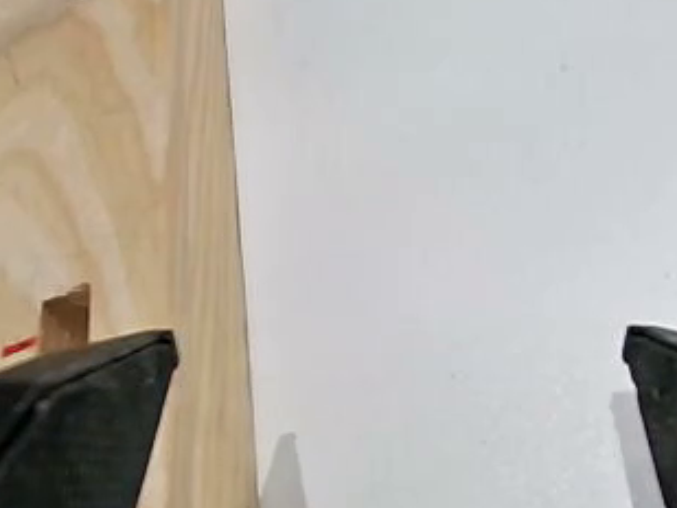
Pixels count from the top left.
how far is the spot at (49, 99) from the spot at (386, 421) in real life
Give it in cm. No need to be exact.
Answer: ~12 centimeters
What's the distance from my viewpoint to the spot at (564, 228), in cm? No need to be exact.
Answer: ~13 centimeters
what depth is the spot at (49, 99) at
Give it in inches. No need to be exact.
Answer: ~7 inches
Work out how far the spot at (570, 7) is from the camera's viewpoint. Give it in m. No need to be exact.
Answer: ~0.15 meters
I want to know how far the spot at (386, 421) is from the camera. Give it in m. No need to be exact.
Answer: ~0.12 meters
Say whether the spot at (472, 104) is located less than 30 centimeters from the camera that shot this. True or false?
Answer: true
